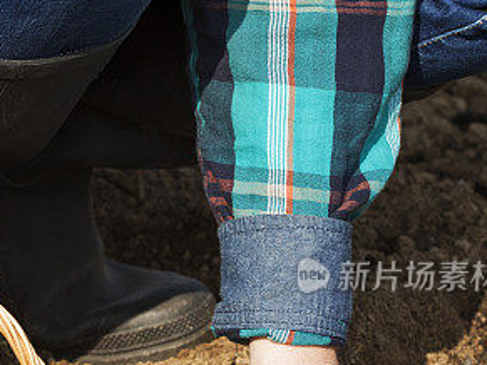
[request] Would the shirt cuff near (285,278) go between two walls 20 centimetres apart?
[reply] Yep
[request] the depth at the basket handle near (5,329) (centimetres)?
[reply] 120.3 centimetres
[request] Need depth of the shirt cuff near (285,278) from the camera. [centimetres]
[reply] 125.4 centimetres
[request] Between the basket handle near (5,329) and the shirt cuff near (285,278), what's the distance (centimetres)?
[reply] 19.7 centimetres
